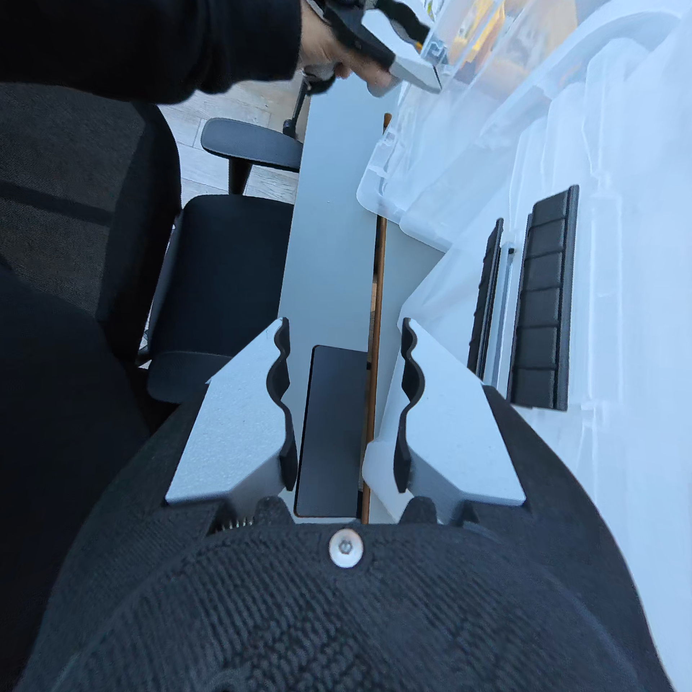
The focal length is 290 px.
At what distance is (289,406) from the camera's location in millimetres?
448

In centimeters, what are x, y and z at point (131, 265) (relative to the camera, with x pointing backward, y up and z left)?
(-52.0, 14.4, 38.5)

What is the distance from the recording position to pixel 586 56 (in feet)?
0.69

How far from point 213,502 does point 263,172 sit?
61.36 inches

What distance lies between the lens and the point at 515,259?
0.628ft

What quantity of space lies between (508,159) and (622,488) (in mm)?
359

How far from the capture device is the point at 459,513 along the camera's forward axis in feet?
0.21

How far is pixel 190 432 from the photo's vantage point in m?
0.07

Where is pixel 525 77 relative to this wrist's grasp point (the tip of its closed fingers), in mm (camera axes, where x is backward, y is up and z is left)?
(-120, 238, -168)

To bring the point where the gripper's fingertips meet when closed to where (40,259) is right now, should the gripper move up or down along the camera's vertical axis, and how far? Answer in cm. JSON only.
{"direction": "up", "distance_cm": 9.5}

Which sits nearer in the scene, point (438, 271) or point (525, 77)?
point (525, 77)

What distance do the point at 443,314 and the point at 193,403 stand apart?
1.049ft

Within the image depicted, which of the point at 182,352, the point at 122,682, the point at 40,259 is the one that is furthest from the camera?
the point at 182,352

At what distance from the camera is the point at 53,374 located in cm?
29.0

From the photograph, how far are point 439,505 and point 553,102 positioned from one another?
0.996 feet

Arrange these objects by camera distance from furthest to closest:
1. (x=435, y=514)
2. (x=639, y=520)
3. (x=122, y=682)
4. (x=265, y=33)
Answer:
(x=265, y=33) → (x=639, y=520) → (x=435, y=514) → (x=122, y=682)

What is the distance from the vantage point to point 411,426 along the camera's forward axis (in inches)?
3.02

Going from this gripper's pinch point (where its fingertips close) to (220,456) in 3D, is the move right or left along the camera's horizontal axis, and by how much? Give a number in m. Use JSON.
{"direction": "left", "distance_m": 0.030}

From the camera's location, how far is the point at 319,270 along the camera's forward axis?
50.9 centimetres

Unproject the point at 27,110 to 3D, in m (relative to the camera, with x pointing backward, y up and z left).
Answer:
(-0.340, 0.275, 0.373)

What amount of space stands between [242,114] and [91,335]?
58.69 inches

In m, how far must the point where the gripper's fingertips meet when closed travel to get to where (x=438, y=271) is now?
0.28

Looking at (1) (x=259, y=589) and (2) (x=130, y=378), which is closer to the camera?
(1) (x=259, y=589)

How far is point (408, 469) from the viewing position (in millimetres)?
72

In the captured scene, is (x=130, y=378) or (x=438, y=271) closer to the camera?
(x=438, y=271)

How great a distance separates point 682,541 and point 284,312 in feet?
1.48

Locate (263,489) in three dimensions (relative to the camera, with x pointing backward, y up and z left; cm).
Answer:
(-6.9, -3.4, 2.0)
